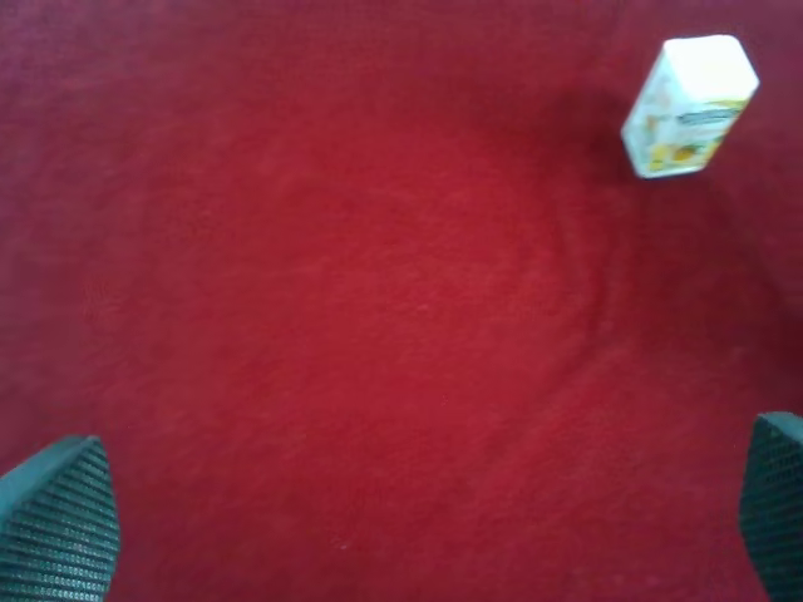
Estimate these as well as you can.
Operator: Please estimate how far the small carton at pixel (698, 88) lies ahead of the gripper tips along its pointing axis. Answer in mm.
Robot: about 335 millimeters
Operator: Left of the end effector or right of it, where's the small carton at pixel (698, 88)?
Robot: right
